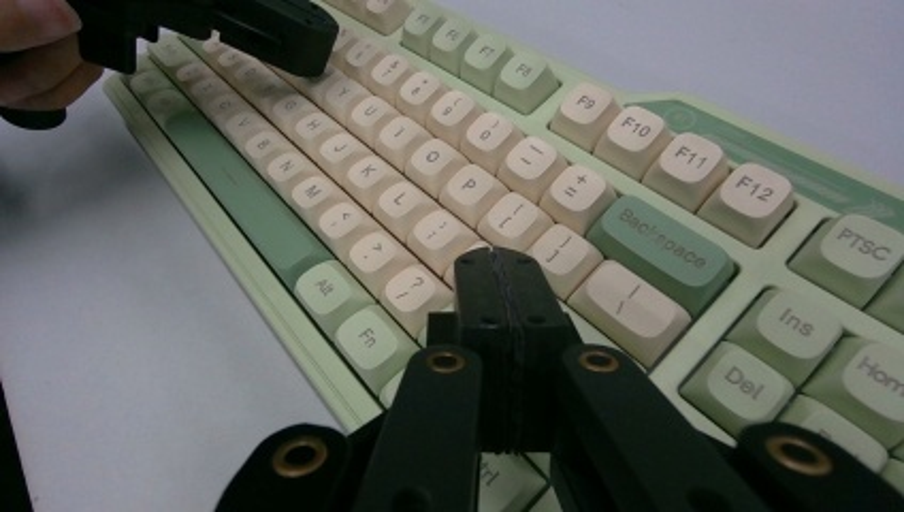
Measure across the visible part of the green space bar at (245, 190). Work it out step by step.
Physical size ≈ 1.6 cm
Edges: (225, 207), (260, 179)
Size in the image = √((260 - 225)² + (207 - 179)²) = 45 px
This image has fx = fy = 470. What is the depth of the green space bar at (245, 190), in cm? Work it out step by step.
Depth = focal length · physical size / size in the image = 470 · 1.6 / 45 = 16.7 cm
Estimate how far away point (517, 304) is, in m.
0.081
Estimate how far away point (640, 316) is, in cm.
11.8
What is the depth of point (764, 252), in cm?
12.4
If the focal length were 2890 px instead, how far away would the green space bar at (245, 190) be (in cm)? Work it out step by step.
Depth = focal length · physical size / size in the image = 2890 · 1.6 / 45 = 102.8 cm
